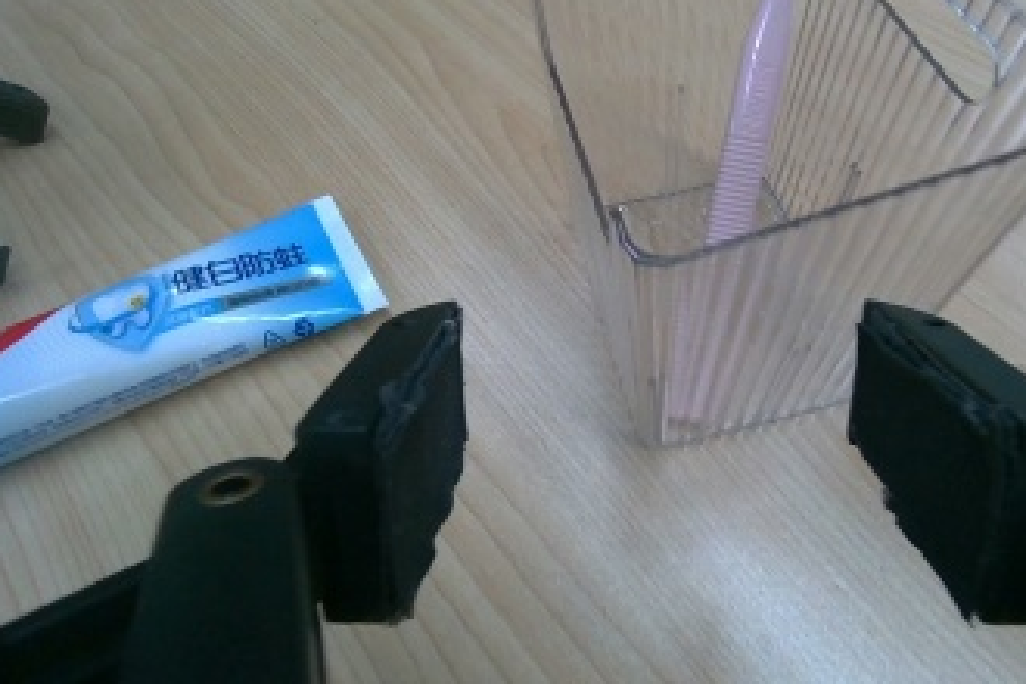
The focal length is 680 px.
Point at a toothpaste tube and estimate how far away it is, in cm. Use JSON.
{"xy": [272, 287], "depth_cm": 23.1}
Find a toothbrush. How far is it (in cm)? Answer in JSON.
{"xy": [775, 4], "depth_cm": 17.6}
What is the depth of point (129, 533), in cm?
20.4
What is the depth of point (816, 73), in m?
0.212
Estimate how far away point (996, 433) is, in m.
0.070
